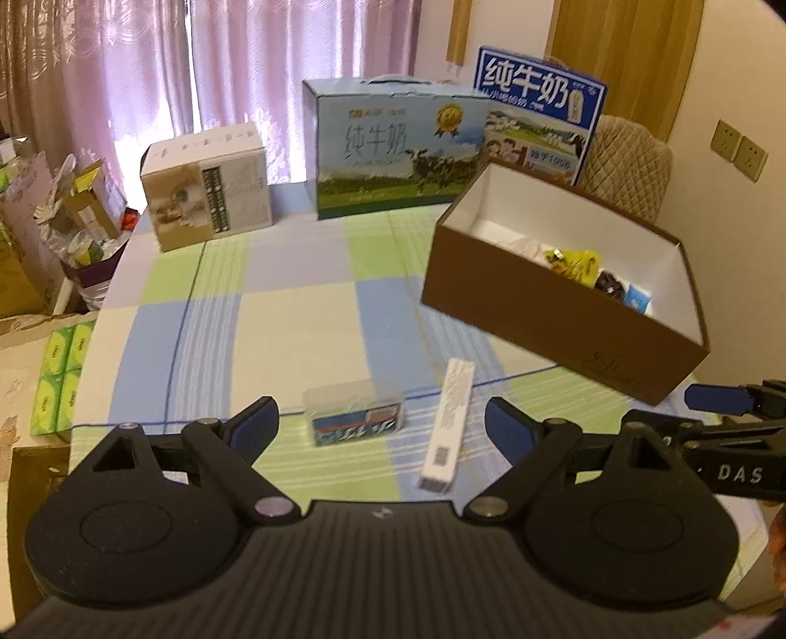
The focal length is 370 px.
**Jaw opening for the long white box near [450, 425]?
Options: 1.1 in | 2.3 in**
1.1 in

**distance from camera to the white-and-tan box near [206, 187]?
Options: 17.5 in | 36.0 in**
17.5 in

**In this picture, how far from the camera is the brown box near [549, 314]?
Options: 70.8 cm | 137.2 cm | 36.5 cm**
36.5 cm

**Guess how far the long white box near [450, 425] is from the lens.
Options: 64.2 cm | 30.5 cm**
30.5 cm

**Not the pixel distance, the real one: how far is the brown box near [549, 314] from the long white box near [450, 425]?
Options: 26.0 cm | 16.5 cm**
16.5 cm

